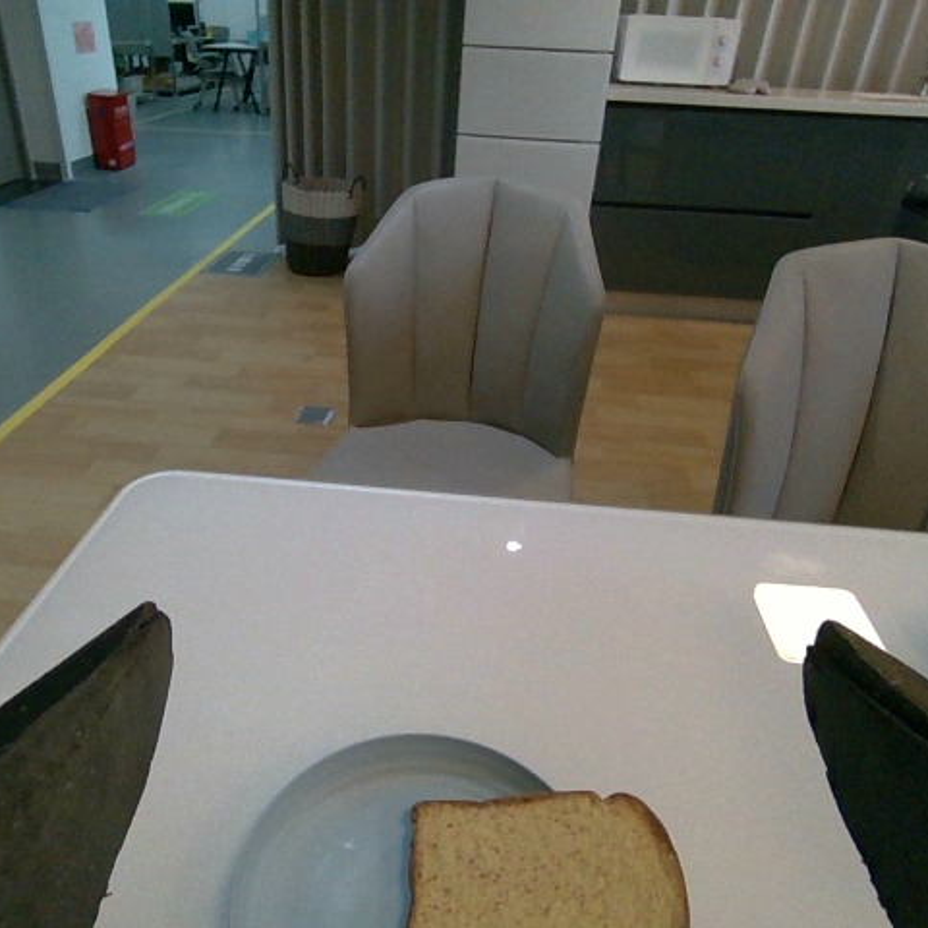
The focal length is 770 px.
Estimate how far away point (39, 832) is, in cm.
7.2
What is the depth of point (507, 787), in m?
0.470
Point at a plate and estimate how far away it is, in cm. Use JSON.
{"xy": [327, 851], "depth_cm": 44.1}
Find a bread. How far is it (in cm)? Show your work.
Location: (551, 859)
Edges: (412, 860), (677, 860)
Apparent size = 677 - 412 = 265 px
True size ≈ 13.9 cm
Distance = focal length * true size / apparent size = 770 * 13.9 / 265 = 40.4 cm
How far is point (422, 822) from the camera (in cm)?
43.8
